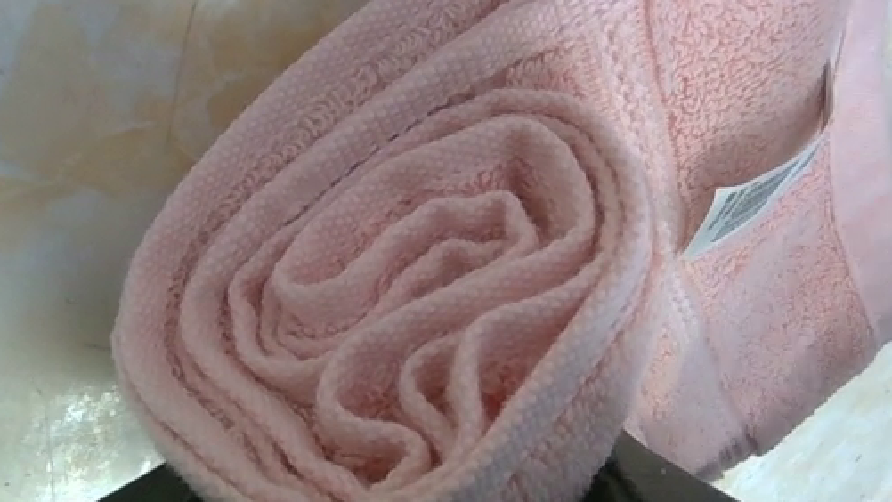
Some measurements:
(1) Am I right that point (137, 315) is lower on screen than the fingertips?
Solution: No.
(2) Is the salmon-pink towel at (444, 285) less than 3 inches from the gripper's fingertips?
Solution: Yes.
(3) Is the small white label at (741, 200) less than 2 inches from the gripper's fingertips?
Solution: No.
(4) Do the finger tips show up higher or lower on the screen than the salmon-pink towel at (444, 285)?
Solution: Lower.
